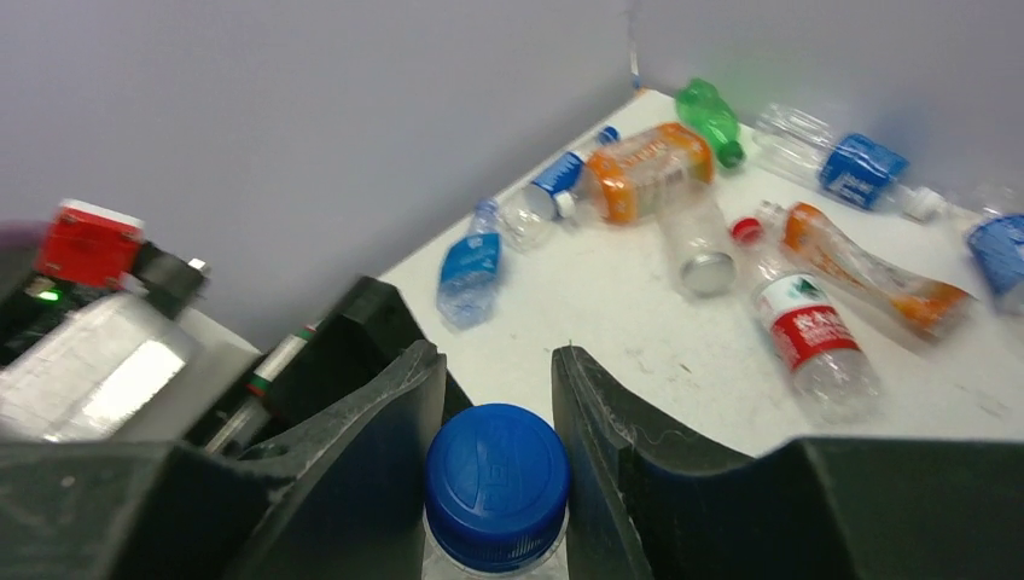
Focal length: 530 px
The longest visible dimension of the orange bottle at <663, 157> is 15.1 cm.
